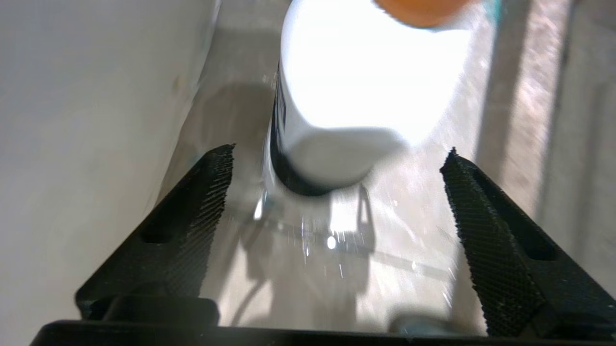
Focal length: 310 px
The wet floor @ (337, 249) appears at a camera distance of 31.8 cm.
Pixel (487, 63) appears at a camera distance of 37.9 cm.
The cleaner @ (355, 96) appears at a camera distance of 8.8 cm.
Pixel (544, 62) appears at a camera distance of 32.7 cm.
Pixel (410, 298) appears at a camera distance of 32.2 cm.
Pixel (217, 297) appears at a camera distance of 29.6 cm.
